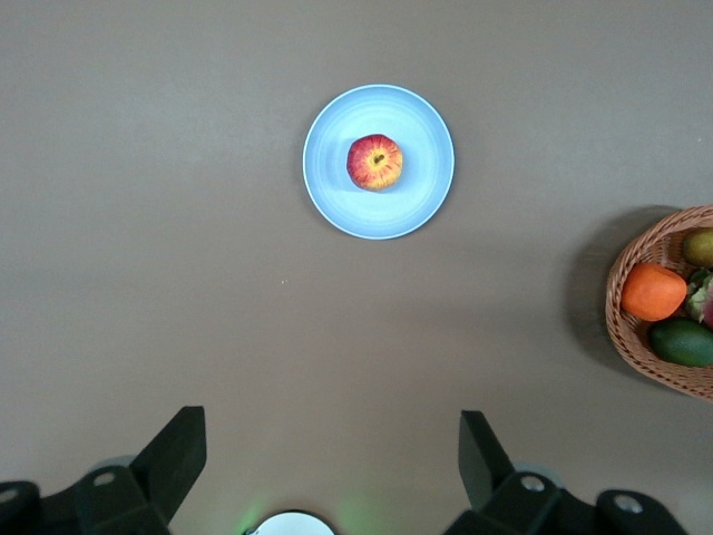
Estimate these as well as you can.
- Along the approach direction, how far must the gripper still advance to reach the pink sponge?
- not in frame
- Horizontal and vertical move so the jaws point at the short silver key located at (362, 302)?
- not in view
- If the gripper moves 60cm in the direction it points, is it still short of the apple located at (377, 162), or not? (Y/N)
- N
